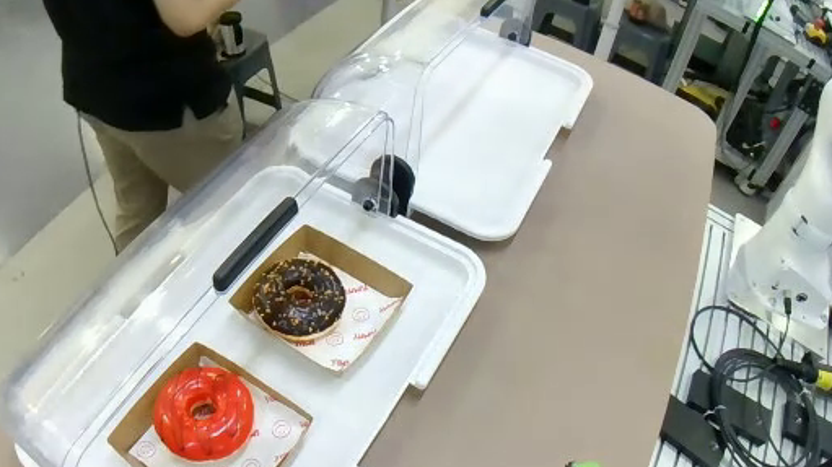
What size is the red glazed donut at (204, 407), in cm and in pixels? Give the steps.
Actual size ≈ 9.0 cm
Edges: (153, 414), (253, 414)
Size in the image = 253 - 153 = 100 px
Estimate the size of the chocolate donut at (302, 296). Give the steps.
Actual size ≈ 9.0 cm
Edges: (269, 328), (329, 268)
Size in the image = sqrt((329 - 269)^2 + (328 - 268)^2) = 85 px
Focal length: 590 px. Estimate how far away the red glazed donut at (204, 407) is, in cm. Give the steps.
Depth = focal length * actual size / size in the image = 590 * 9.0 / 100 = 53.1 cm
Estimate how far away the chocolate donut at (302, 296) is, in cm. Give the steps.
Depth = focal length * actual size / size in the image = 590 * 9.0 / 85 = 62.5 cm
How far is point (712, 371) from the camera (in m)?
0.761
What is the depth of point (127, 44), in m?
0.702
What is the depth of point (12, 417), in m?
0.449
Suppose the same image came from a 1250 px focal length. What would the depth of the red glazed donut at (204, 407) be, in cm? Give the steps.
Depth = focal length * actual size / size in the image = 1250 * 9.0 / 100 = 112.5 cm
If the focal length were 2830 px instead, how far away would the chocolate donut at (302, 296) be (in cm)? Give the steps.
Depth = focal length * actual size / size in the image = 2830 * 9.0 / 85 = 299.6 cm
